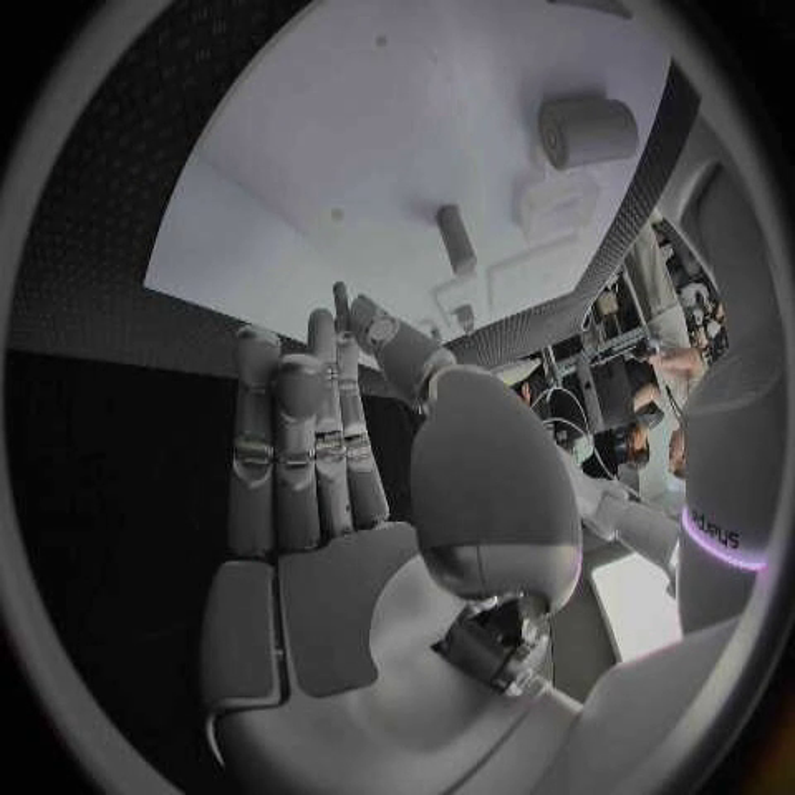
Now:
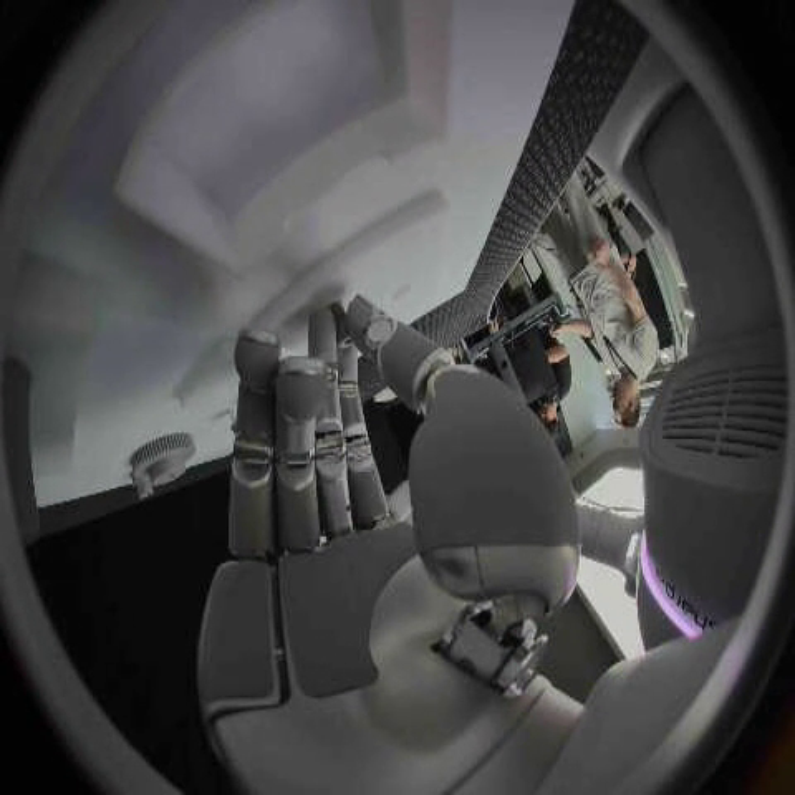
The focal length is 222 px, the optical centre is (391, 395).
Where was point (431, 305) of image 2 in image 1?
[553, 295]
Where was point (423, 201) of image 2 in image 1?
[571, 235]
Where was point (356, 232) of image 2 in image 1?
[546, 241]
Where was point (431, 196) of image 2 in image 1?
[574, 234]
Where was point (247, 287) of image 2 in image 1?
[505, 247]
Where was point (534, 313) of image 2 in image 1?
[622, 341]
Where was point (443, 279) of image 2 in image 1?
[565, 277]
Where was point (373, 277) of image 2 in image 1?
[541, 264]
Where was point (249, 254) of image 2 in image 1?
[516, 235]
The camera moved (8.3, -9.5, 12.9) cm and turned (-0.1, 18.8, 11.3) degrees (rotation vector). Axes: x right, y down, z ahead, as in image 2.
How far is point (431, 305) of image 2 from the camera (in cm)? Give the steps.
Same point in image 1: (553, 295)
Lens distortion: too large to triangulate
Depth: about 23.3 cm
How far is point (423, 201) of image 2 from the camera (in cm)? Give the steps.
Same point in image 1: (571, 235)
Lens distortion: too large to triangulate
Depth: about 8.7 cm
